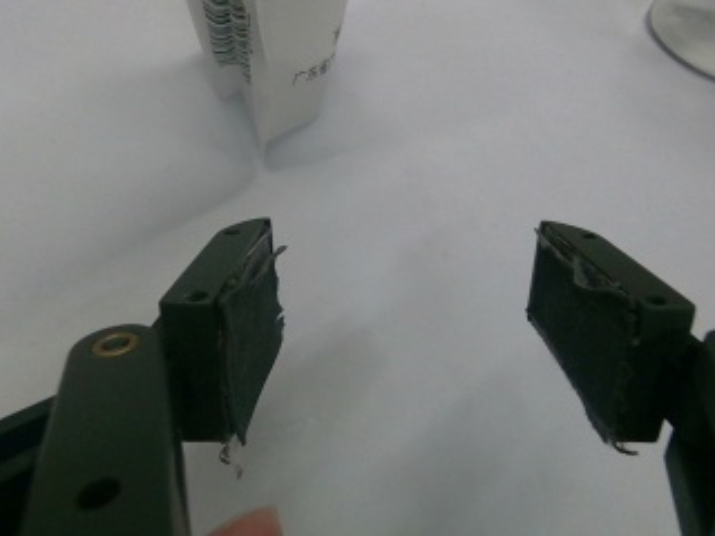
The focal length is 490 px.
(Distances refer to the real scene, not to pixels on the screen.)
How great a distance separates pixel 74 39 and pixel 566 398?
0.21 m

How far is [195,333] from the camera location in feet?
0.24

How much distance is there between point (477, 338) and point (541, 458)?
0.04 metres

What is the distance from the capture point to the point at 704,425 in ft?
0.22

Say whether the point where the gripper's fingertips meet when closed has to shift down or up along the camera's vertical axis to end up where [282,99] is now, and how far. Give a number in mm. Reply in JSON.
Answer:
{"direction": "up", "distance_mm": 50}

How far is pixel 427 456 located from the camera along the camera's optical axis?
0.399ft

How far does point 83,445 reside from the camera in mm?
55

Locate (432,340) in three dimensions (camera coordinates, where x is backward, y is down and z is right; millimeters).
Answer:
(-139, 21, 22)

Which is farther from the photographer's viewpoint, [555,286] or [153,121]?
[153,121]

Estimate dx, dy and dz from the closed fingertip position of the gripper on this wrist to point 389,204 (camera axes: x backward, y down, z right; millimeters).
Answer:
(-57, -17, 3)

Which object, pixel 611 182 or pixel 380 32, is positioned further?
pixel 380 32

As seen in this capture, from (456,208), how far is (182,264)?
0.299 feet

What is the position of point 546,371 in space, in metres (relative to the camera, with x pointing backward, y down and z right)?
(-0.139, 0.030, 0.055)

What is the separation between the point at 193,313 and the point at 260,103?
100 millimetres

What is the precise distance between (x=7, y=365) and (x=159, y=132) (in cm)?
8.6

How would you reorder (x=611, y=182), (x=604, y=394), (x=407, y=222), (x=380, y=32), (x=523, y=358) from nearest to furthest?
(x=604, y=394) → (x=523, y=358) → (x=407, y=222) → (x=611, y=182) → (x=380, y=32)

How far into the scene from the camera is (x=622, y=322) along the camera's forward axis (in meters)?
0.07

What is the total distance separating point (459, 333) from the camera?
5.58 inches

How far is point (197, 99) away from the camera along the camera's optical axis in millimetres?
177

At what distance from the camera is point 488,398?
132 millimetres

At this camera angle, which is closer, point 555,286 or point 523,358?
point 555,286

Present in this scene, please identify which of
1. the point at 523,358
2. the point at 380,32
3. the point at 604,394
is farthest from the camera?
the point at 380,32

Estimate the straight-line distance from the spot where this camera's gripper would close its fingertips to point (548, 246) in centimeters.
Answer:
3.2

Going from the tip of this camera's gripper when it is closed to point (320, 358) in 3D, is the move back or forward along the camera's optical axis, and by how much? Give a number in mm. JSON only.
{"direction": "forward", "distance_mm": 24}

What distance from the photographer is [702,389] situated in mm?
65

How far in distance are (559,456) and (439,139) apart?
0.12 meters

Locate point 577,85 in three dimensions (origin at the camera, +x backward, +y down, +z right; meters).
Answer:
(-0.219, -0.084, 0.101)
